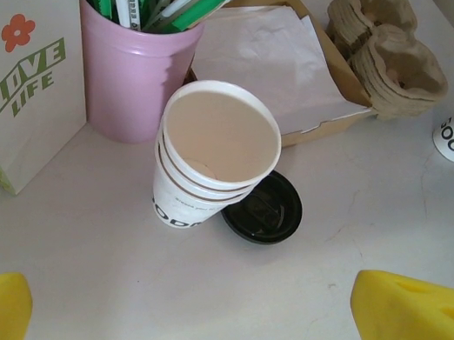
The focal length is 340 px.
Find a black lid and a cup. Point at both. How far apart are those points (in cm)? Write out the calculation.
Black lid: pixel (266, 216), depth ≈ 37.2 cm
Cup: pixel (448, 136), depth ≈ 48.7 cm
Gap in the image plane ≈ 30.6 cm
Depth gap = 48.7 − 37.2 = 11.5 cm
Total distance = √(gap in the image plane² + depth gap²) = √(30.6² + 11.5²) = 32.7 cm
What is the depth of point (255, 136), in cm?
25.8
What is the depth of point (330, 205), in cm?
40.9
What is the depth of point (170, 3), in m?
0.274
